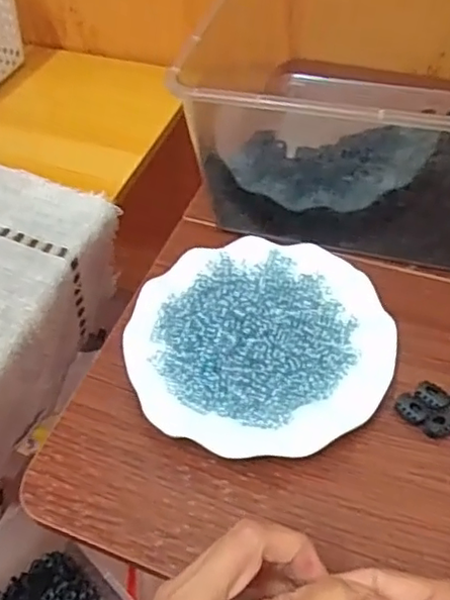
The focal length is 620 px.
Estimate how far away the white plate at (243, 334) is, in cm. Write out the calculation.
Endpoints: (122, 347), (398, 347)
Real size ≈ 20.0 cm
Apparent size = 398 - 122 = 276 px
Distance from the camera = focal length * real size / apparent size = 620 * 20.0 / 276 = 44.9 cm
